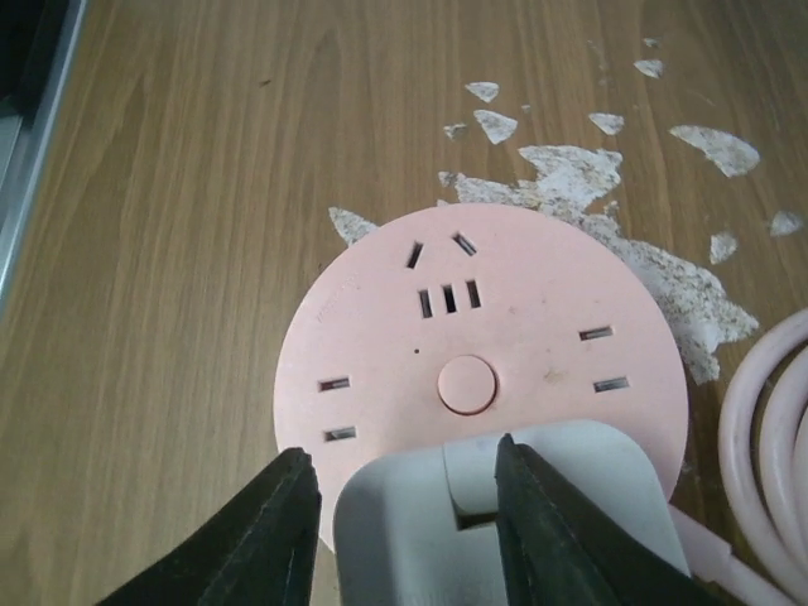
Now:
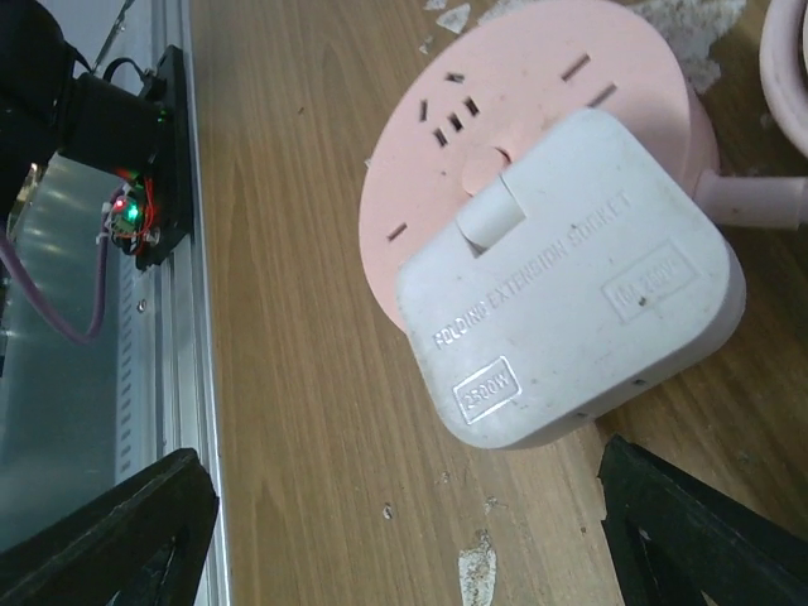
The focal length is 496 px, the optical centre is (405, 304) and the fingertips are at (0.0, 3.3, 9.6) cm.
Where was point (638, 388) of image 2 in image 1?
out of view
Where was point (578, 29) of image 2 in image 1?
[609, 295]
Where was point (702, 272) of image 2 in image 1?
out of view
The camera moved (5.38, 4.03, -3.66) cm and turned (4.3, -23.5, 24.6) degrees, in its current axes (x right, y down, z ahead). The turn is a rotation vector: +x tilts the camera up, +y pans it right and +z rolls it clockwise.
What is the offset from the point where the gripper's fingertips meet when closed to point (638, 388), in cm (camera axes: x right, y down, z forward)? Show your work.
Same point in image 1: out of view, so can't triangulate
Depth by eye: about 9.0 cm
Right of the camera = (x - centre x) * depth / focal length = (638 - 405) * 9.0 / 496 = 4.2 cm
Down from the camera = (y - centre y) * depth / focal length = (388 - 304) * 9.0 / 496 = 1.5 cm
Offset = (right, down, depth) - fingertips = (4.2, 1.5, 9.0) - (0.0, 3.3, 9.6) = (4.2, -1.8, -0.6) cm
Would the fingertips close on that exact spot? maybe
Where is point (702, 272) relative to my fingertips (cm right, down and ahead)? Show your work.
Same point in image 1: out of view, so can't triangulate
Depth by eye: about 8.0 cm
Right of the camera = (x - centre x) * depth / focal length = (702 - 405) * 8.0 / 496 = 4.8 cm
Down from the camera = (y - centre y) * depth / focal length = (272 - 304) * 8.0 / 496 = -0.5 cm
Offset = (right, down, depth) - fingertips = (4.8, -0.5, 8.0) - (0.0, 3.3, 9.6) = (4.8, -3.8, -1.6) cm
Would the fingertips close on that exact spot? no
